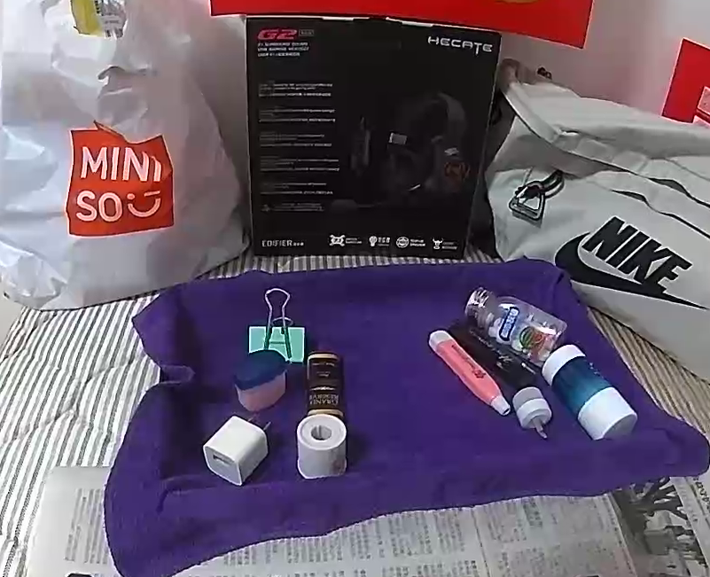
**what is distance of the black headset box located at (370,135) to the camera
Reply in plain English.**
I'd estimate 46.9 cm.

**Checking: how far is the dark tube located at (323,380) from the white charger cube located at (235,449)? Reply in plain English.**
I get 9.2 cm.

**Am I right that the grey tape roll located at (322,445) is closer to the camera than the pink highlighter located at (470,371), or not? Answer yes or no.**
Yes

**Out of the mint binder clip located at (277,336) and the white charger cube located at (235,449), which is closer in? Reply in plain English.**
Pretty sure it's the white charger cube.

